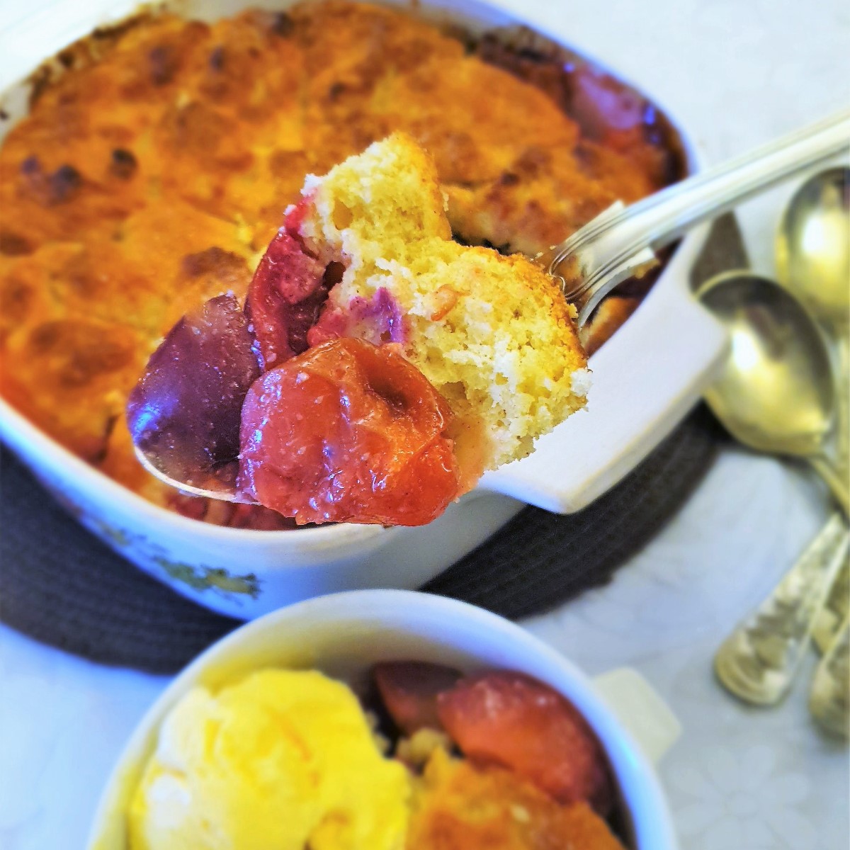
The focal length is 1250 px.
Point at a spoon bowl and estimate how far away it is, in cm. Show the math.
Position in the image: (771, 368)
Opposite edges: (739, 271), (798, 455)
Size in the image = sqrt((798 - 739)^2 + (455 - 271)^2) = 193 px
Actual size ≈ 5.9 cm
Depth = focal length * actual size / size in the image = 1250 * 5.9 / 193 = 38.2 cm
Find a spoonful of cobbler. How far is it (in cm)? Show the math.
Position in the image: (362, 358)
Opposite edges: (134, 443), (556, 286)
Size in the image = sqrt((556 - 134)^2 + (443 - 286)^2) = 450 px
Actual size ≈ 8.1 cm
Depth = focal length * actual size / size in the image = 1250 * 8.1 / 450 = 22.5 cm
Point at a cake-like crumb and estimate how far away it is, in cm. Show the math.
Position in the image: (445, 301)
Opposite edges: (330, 171), (557, 423)
Size in the image = sqrt((557 - 330)^2 + (423 - 171)^2) = 339 px
Actual size ≈ 6.1 cm
Depth = focal length * actual size / size in the image = 1250 * 6.1 / 339 = 22.5 cm
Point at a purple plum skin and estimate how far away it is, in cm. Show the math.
Position in the image: (195, 392)
Opposite edges: (169, 475), (227, 295)
Size in the image = sqrt((227 - 169)^2 + (475 - 295)^2) = 189 px
Actual size ≈ 3.6 cm
Depth = focal length * actual size / size in the image = 1250 * 3.6 / 189 = 23.8 cm
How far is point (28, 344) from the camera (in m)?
0.335
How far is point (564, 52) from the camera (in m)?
0.376
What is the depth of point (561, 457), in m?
0.263
